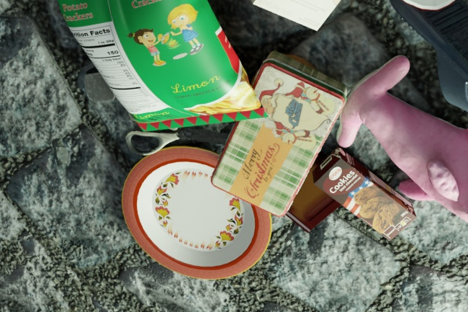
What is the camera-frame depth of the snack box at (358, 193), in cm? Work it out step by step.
Opposite edges: (322, 161), (405, 227)
Real size parallel to the image plane: about 14.2 cm
Size in the image = sqrt((405 - 322)^2 + (227 - 161)^2) = 106 px
Focal length: about 660 px
Depth = focal length * real size / size in the image = 660 * 14.2 / 106 = 88.4 cm
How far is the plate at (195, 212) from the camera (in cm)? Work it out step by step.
Opposite edges: (123, 216), (271, 216)
Real size parallel to the image plane: about 21.9 cm
Size in the image = 271 - 123 = 148 px
Depth = focal length * real size / size in the image = 660 * 21.9 / 148 = 97.7 cm
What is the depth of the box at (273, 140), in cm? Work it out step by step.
Opposite edges: (311, 66), (244, 201)
Real size parallel to the image plane: about 19.3 cm
Size in the image = sqrt((311 - 244)^2 + (201 - 66)^2) = 151 px
Depth = focal length * real size / size in the image = 660 * 19.3 / 151 = 84.4 cm
